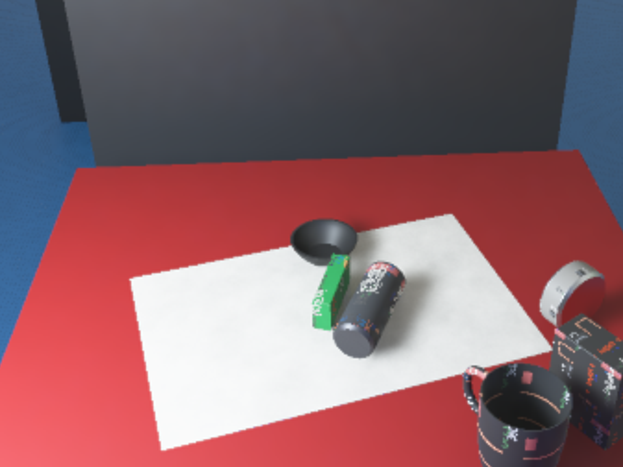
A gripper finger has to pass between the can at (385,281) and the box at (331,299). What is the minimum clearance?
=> 0.016 m
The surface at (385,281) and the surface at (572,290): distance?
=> 0.227 m
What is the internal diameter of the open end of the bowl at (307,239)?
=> 0.086 m
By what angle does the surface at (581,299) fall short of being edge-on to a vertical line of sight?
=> 0 deg
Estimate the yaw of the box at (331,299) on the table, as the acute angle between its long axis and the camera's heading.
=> 17 deg
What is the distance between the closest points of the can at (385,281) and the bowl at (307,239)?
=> 0.047 m
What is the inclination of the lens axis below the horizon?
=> 36 deg
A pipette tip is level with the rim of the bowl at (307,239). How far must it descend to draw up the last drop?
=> 0.027 m
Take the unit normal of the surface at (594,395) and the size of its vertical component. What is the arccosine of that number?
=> 90 deg
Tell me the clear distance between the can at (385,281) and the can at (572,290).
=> 0.172 m
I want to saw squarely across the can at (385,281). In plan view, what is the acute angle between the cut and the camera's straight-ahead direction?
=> 68 deg
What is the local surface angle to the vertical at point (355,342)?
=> 1 deg
